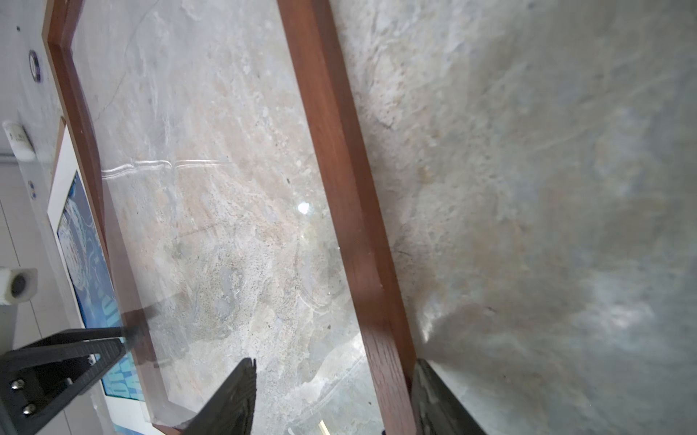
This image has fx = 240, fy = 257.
pixel (271, 303) depth estimate ... 15.4 cm.
3D dist pixel (271, 303) to pixel (157, 280) ... 16.9 cm.
distance from camera to pixel (557, 207) ... 7.3 cm.
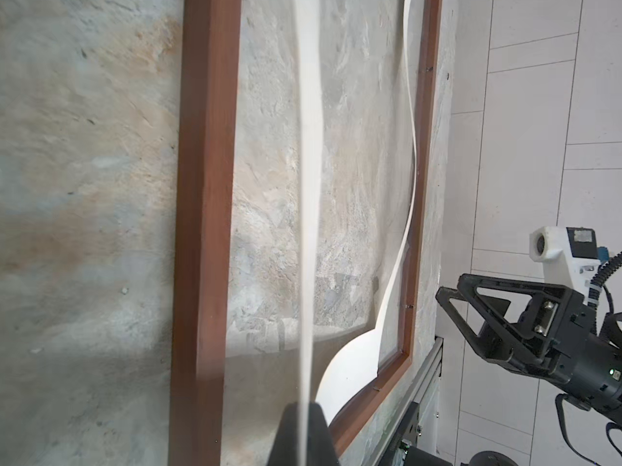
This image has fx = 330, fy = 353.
pixel (260, 176) depth estimate ... 16.0 cm.
3D dist pixel (426, 131) to pixel (136, 65) ... 37.6 cm.
distance from camera to pixel (426, 131) ... 41.4 cm.
